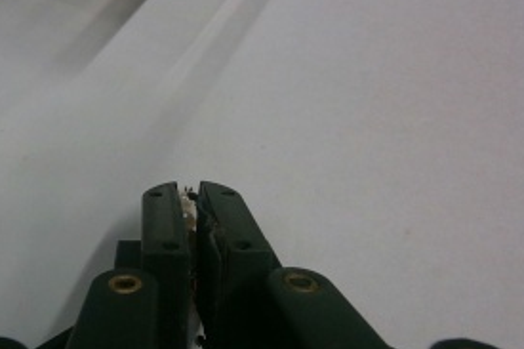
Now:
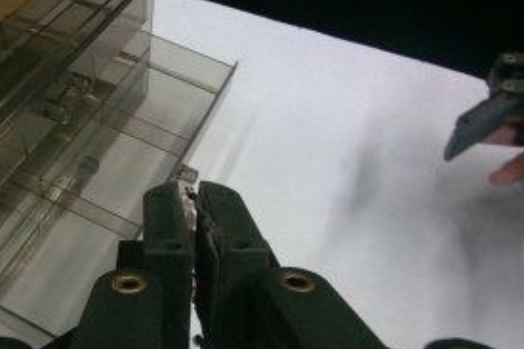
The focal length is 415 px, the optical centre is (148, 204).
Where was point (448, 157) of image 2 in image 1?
out of view
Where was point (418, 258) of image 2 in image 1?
out of view
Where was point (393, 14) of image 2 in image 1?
out of view
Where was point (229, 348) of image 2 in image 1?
on the gripper
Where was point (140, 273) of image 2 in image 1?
on the gripper
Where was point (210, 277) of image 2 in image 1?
on the gripper
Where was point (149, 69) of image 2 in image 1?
out of view
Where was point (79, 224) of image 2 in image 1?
out of view
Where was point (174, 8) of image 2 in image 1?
out of view
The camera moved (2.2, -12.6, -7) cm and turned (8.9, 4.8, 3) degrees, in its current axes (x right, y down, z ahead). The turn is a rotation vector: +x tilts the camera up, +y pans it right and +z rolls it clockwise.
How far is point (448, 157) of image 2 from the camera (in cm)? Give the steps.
In image 1: out of view, so can't triangulate
Depth by eye: about 24.3 cm
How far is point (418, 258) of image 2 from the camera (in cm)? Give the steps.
In image 1: out of view, so can't triangulate
Depth by eye: about 28.1 cm
